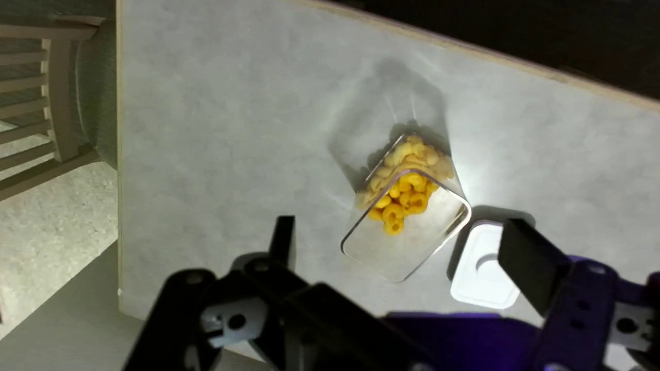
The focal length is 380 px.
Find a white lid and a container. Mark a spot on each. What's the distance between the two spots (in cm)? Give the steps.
White lid: at (484, 287), depth: about 65.9 cm
Container: at (390, 243), depth: about 66.5 cm
Gap in the image plane: about 18.0 cm
Depth gap = 66.5 - 65.9 = 0.6 cm
Distance = sqrt(gap in the image plane^2 + depth gap^2) = sqrt(18.0^2 + 0.6^2) = 18.0 cm
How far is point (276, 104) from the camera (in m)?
0.590
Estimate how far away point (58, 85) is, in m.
0.955
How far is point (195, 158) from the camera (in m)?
0.663
